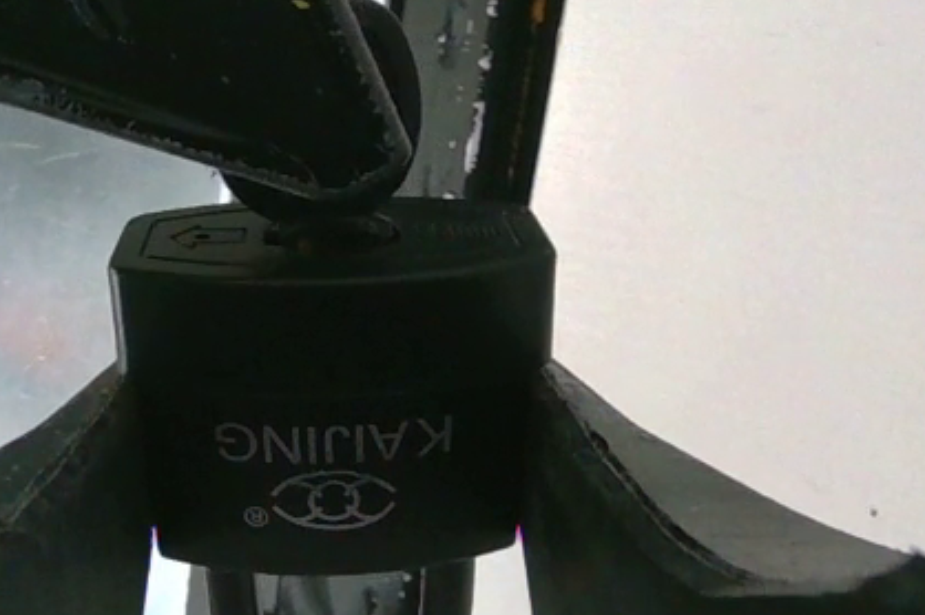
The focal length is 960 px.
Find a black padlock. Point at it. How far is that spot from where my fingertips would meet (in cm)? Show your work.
Where the fingertips would meet: pixel (337, 374), depth ≈ 14.9 cm
Black padlock: pixel (337, 346), depth ≈ 11.5 cm
Forward = object depth - fingertip depth = 11.5 - 14.9 = -3.4 cm
Right of the fingertips ≈ 0.0 cm
Down from the fingertips ≈ -0.8 cm
Straight-line distance = √(forward² + right² + down²) = √((-3.4)² + 0.0² + (-0.8)²) = 3.5 cm
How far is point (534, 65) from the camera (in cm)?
31.6
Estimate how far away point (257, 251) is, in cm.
11.8
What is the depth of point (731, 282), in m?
0.263
